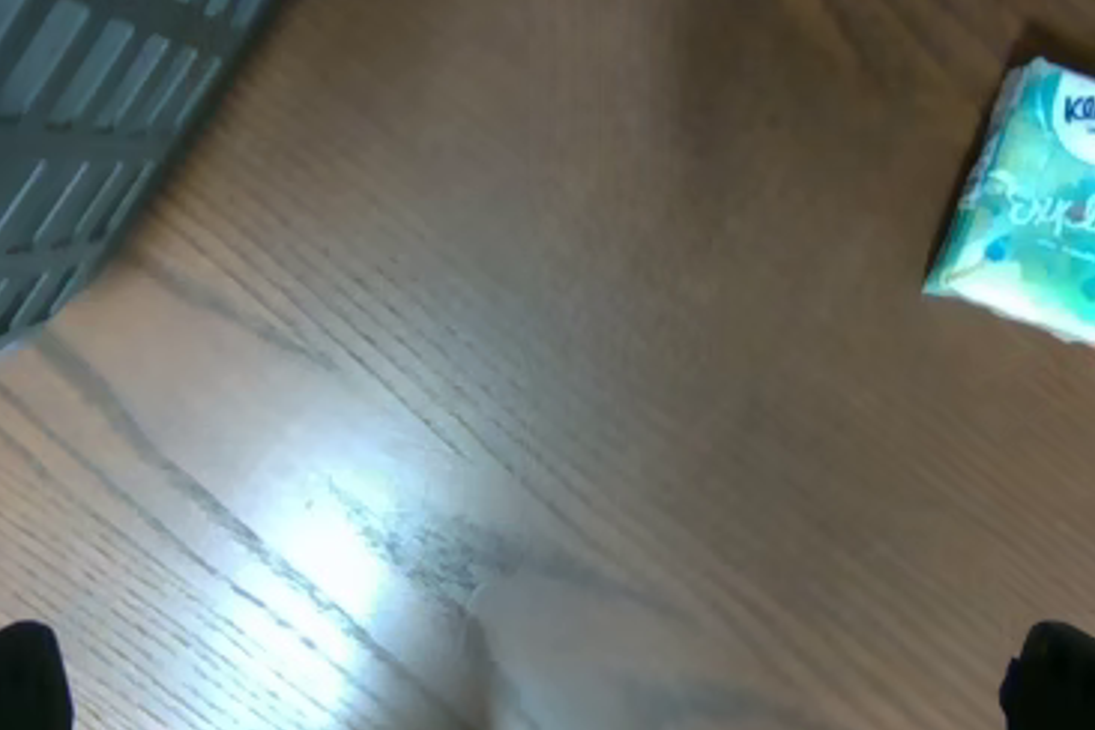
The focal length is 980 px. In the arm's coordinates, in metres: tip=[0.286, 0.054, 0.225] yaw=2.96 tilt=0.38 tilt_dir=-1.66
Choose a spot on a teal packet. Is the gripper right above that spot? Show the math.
Teal packet: at (1090, 145)
Spot straight below the gripper: (551, 386)
Gap right in the picture ≈ 0.157 m
Gap up in the picture ≈ 0.078 m
Picture right, in the arm's axes = (cos(yaw), sin(yaw)) = (cos(2.96), sin(2.96)) = (-0.984, 0.181)
Picture up, in the arm's axes = (-sin(yaw), cos(yaw)) = (-0.181, -0.984)
Move = gap right × picture right + gap up × picture up = 0.157 × (-0.984, 0.181) + 0.078 × (-0.181, -0.984) = (-0.169, -0.048) m
Goal = tip + move = (0.286, 0.054) + (-0.169, -0.048) = (0.117, 0.006) m
Distance to move = √((-0.169)² + (-0.048)²) = 0.176 m
Lined up (within 0.02 m)? 0.176 ≥ 0.02, so no
